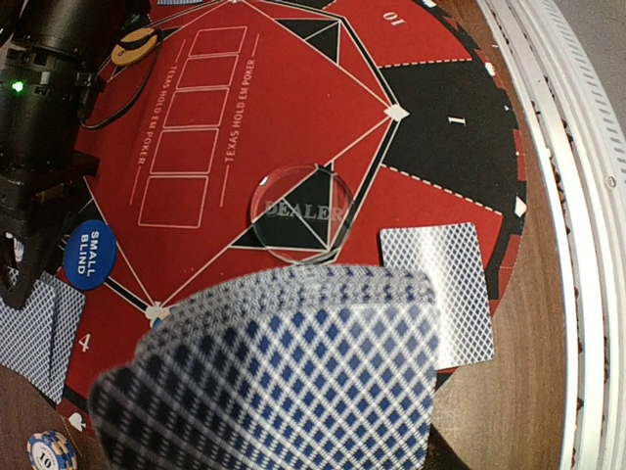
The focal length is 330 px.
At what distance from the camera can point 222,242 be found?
190mm

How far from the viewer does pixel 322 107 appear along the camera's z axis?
214 mm

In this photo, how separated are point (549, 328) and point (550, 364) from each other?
25 mm

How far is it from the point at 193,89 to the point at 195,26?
0.275ft

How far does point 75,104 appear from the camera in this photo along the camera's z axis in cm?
12.4

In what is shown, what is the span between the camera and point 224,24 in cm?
24.0

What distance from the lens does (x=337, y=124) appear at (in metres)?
0.210

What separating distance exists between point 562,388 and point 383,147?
0.677 feet

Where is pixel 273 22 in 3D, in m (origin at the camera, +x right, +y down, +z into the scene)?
(-0.042, -0.193, 0.239)

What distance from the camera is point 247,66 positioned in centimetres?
22.5

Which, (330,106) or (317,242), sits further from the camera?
(330,106)

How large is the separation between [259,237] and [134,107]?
15.7 cm

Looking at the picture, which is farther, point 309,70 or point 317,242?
point 309,70

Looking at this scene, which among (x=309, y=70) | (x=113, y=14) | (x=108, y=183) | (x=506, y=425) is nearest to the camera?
(x=113, y=14)

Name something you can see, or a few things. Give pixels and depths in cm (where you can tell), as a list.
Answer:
- blue small-blind disc (90, 253): 18.5 cm
- clear dealer button (299, 206)
- orange disc (125, 54): 23.0 cm

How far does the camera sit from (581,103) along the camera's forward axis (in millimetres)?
223

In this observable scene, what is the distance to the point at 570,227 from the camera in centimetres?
19.6

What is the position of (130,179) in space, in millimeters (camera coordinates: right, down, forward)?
(-134, -46, 202)
